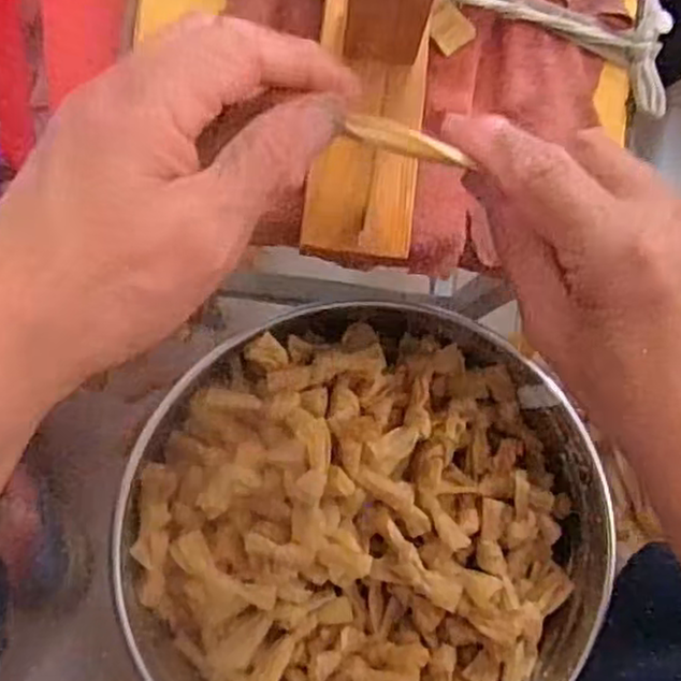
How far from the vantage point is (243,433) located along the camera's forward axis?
45.8 cm

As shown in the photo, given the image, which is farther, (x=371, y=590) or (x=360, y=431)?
(x=371, y=590)

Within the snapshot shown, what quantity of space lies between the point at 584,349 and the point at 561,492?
277 mm

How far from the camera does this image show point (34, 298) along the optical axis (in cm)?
21.2

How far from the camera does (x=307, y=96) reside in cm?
25.3

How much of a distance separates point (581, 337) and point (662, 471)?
2.19 inches

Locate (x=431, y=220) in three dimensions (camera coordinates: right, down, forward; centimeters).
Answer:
(4.1, -5.3, 35.2)

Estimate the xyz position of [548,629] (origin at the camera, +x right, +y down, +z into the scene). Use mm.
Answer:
(137, 191, 488)

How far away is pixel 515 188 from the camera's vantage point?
256mm

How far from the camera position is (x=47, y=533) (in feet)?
2.257

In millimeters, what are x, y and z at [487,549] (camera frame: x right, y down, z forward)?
(94, 134, 480)

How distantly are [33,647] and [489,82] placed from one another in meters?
0.602

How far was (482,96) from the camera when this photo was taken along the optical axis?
0.362m

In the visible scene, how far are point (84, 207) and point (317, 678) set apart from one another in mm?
361

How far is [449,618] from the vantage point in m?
0.492

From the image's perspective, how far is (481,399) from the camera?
50.8cm

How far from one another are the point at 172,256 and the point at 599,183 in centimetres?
13.7

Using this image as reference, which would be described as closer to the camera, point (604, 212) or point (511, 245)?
point (604, 212)

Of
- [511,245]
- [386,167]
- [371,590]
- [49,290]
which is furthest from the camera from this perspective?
[371,590]

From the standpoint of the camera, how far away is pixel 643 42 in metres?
0.373

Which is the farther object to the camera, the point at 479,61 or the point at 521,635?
the point at 521,635

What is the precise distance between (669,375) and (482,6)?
7.90 inches

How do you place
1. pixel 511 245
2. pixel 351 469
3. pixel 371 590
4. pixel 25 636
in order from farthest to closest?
pixel 25 636, pixel 371 590, pixel 351 469, pixel 511 245
